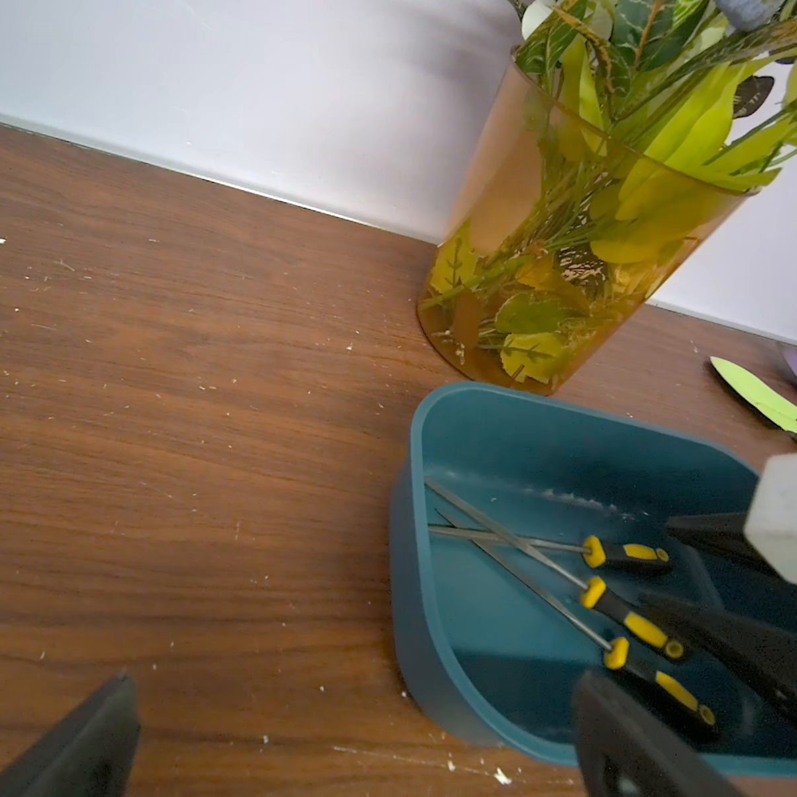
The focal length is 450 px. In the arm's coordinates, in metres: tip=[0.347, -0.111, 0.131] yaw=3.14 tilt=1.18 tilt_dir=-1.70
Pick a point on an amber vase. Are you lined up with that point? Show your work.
Amber vase: at (577, 222)
Going straight down, the gripper lands at: (264, 756)
Gap right in the image ≈ 0.141 m
Gap up in the image ≈ 0.242 m
Image right, in the arm's axes = (cos(yaw), sin(yaw)) = (cos(3.14), sin(3.14)) = (-1.000, 0.002)
Image up, in the arm's axes = (-sin(yaw), cos(yaw)) = (-0.002, -1.000)
Move = gap right × image right + gap up × image up = 0.141 × (-1.000, 0.002) + 0.242 × (-0.002, -1.000) = (-0.141, -0.242) m
Goal = tip + move = (0.347, -0.111) + (-0.141, -0.242) = (0.206, -0.353) m
Distance to move = √((-0.141)² + (-0.242)²) = 0.280 m
Lined up (within 0.02 m)? 0.280 ≥ 0.02, so no
